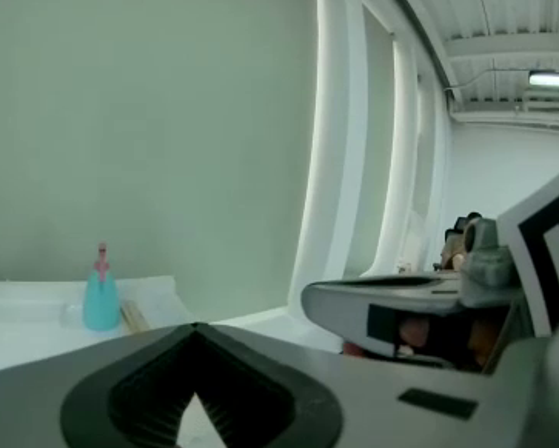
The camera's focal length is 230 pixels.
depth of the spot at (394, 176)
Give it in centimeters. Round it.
188 centimeters

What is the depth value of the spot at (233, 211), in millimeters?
907 millimeters

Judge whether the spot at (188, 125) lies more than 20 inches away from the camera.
yes

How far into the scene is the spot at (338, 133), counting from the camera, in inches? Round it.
44 inches

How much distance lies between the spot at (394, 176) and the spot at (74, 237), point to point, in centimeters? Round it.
209 centimeters

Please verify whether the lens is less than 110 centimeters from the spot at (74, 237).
yes

